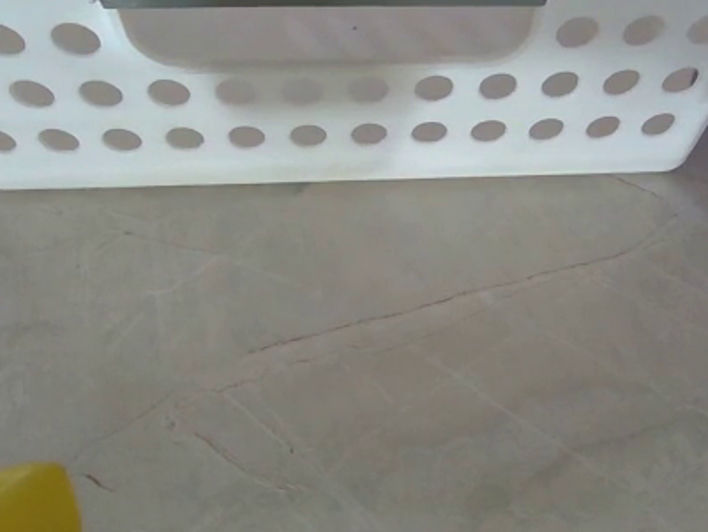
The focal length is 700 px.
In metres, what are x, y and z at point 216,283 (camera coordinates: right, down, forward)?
(-0.033, 0.004, 0.172)

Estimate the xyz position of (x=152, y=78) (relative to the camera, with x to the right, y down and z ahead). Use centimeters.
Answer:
(-4.3, -4.0, 15.2)

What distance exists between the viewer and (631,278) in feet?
0.557

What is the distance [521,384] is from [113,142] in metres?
0.113

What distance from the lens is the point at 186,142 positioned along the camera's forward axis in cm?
17.2

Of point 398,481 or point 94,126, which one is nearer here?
point 398,481

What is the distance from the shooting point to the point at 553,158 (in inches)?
6.93

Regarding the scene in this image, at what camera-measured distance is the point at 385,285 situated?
6.71 inches

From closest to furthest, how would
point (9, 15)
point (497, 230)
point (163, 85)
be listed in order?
point (9, 15) → point (163, 85) → point (497, 230)

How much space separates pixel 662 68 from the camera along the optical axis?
5.77 inches

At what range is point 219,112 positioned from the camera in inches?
6.35

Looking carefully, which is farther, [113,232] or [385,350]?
[113,232]

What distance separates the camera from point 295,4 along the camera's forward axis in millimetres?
123

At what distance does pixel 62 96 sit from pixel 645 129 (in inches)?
5.40

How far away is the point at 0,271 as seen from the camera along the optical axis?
0.576 feet

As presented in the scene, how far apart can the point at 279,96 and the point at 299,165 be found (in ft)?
0.088

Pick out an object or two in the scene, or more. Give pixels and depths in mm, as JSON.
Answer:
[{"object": "white basket", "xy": [392, 75], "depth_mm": 149}]
